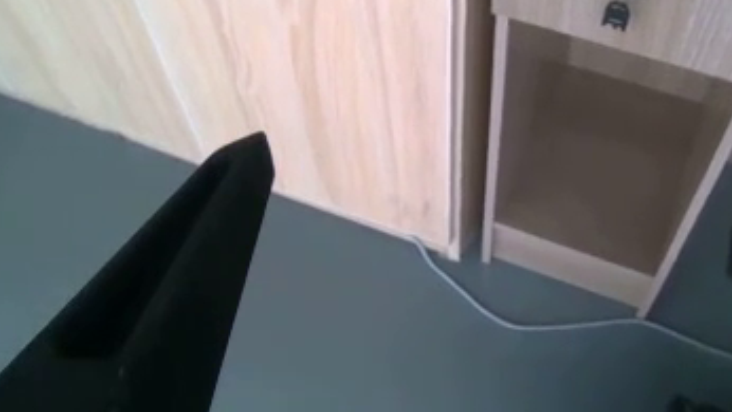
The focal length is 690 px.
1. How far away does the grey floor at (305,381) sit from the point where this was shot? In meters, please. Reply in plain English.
Seen from the camera, the grey floor at (305,381) lies at a depth of 1.11 m.
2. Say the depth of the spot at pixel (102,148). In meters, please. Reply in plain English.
In this image, the depth of the spot at pixel (102,148) is roughly 1.44 m.
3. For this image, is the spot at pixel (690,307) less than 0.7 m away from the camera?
no
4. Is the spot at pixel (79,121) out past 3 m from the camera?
no
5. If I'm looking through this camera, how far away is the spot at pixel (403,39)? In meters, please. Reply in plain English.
From the lens, the spot at pixel (403,39) is about 0.80 m away.
